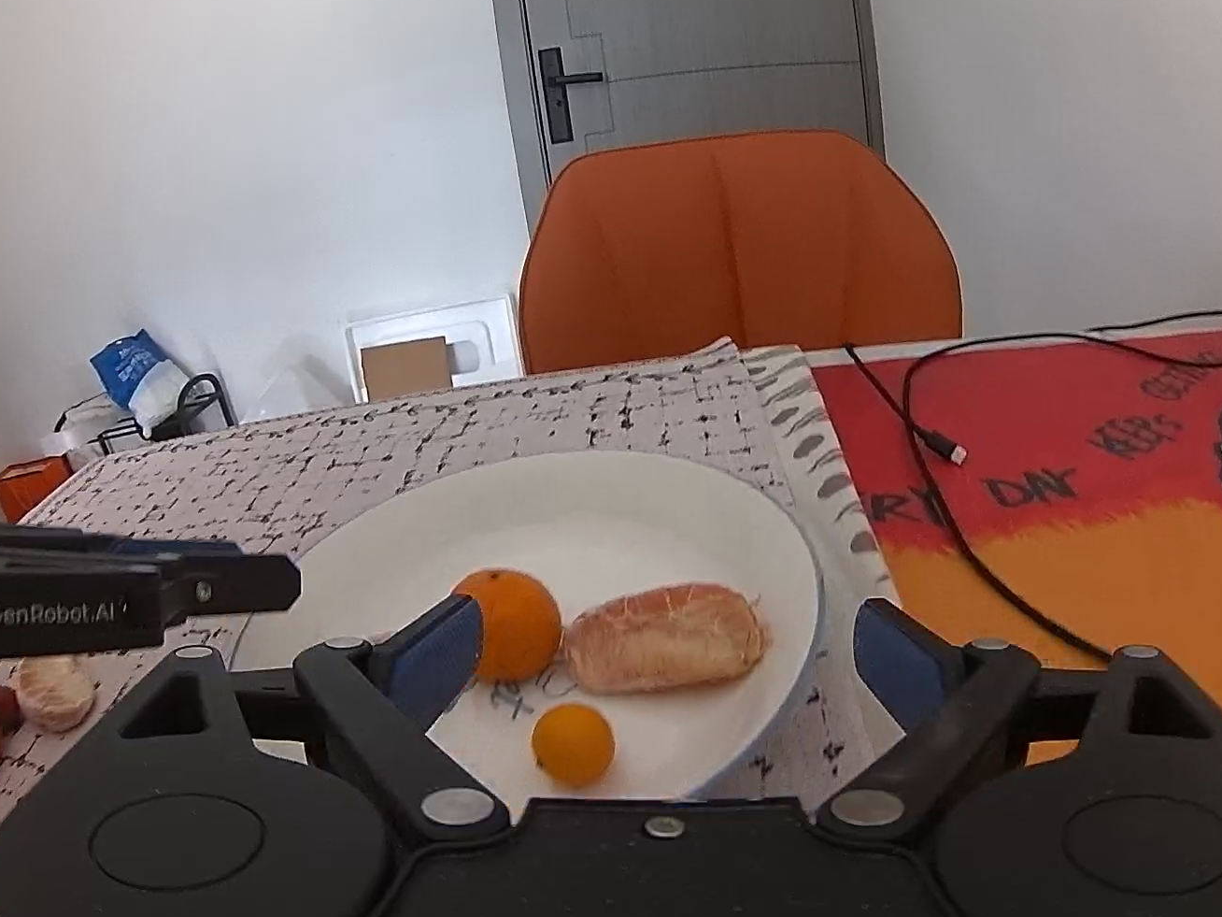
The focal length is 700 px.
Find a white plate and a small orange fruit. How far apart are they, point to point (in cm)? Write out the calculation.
White plate: at (600, 523), depth ≈ 29.5 cm
Small orange fruit: at (522, 621), depth ≈ 22.4 cm
Gap in the image plane ≈ 3.1 cm
Depth gap = 29.5 − 22.4 = 7.1 cm
Total distance = √(gap in the image plane² + depth gap²) = √(3.1² + 7.1²) = 7.7 cm
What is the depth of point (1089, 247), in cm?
82.5
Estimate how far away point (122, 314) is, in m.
1.665
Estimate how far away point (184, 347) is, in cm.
172.7
